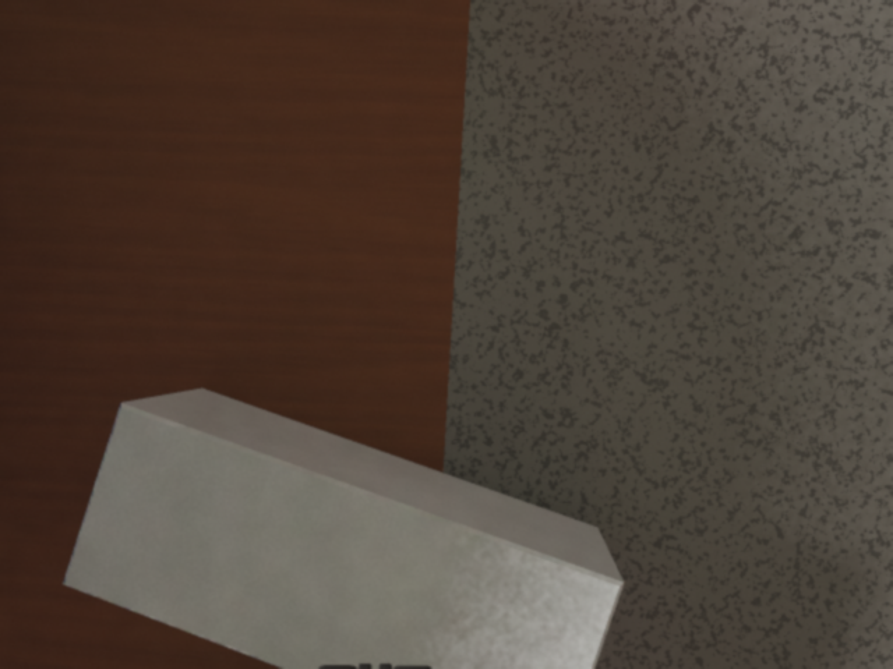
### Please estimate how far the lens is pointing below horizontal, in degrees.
85°

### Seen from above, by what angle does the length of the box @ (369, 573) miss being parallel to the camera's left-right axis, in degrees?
18°

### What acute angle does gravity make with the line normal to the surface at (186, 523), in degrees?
0°

